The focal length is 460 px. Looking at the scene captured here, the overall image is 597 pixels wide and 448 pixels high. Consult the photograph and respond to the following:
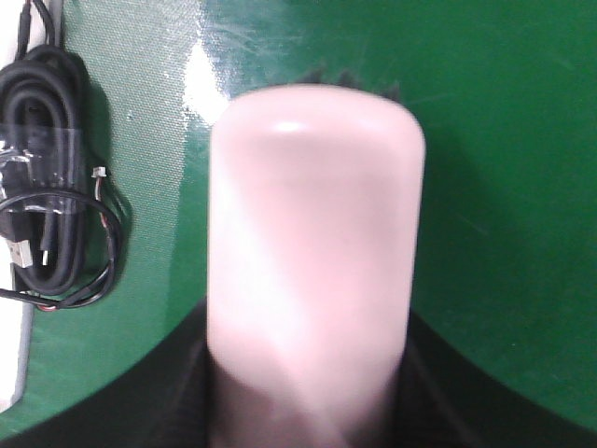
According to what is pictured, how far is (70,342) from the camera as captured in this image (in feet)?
0.770

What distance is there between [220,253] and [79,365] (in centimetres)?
18.4

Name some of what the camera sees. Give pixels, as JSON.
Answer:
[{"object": "cable", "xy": [51, 186]}]

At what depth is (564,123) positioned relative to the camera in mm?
189

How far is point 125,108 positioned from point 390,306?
0.516 feet

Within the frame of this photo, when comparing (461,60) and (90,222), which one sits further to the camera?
(90,222)

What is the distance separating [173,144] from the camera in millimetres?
205

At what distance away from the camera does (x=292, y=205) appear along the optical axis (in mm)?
90

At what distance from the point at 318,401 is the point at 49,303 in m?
0.172

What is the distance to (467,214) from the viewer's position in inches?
7.90

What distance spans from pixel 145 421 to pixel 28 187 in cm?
16.0

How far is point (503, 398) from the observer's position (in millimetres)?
76

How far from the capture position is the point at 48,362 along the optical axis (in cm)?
23.9

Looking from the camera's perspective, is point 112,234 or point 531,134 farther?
point 112,234

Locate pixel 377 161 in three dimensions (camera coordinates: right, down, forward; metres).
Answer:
(0.015, -0.009, 0.088)

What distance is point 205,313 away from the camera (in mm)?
108

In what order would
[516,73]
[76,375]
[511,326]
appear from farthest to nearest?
[76,375], [511,326], [516,73]

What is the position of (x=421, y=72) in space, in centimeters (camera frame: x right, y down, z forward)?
(4.9, -5.6, 18.9)
